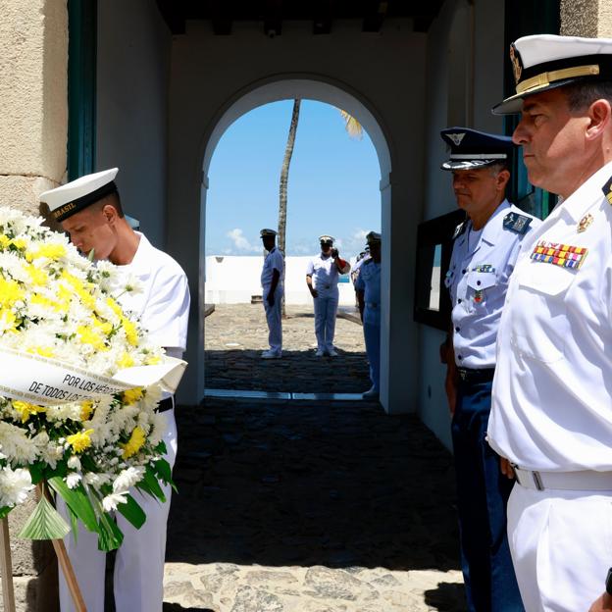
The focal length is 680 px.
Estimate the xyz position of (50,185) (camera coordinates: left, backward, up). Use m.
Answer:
(1.08, -2.87, 0.51)

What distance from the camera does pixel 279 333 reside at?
1258 centimetres

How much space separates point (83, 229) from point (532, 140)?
172cm

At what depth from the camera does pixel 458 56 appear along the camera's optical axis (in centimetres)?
666

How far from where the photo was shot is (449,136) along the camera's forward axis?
3.28 m

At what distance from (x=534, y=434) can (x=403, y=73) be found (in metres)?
6.70

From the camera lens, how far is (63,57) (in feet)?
9.83

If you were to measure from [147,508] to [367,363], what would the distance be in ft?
31.6

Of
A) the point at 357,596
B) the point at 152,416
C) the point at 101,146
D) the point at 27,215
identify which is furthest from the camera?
the point at 101,146

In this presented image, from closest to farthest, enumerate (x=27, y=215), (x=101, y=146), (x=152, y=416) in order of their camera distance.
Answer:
(x=152, y=416) → (x=27, y=215) → (x=101, y=146)

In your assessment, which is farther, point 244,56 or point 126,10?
point 244,56

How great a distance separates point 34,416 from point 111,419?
169mm

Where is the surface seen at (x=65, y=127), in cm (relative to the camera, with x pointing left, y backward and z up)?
(107, -304, 80)

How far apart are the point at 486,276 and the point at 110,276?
1.82m

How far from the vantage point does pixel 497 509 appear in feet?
9.36

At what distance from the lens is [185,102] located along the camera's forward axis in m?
7.71

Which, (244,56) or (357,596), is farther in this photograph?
(244,56)

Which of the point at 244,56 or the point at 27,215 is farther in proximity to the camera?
the point at 244,56

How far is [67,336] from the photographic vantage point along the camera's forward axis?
1552 mm

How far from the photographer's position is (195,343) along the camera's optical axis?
7770 mm

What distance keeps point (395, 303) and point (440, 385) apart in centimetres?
134

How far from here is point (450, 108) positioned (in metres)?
6.67

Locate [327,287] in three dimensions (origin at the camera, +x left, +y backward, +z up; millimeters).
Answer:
(-391, -12617, 337)
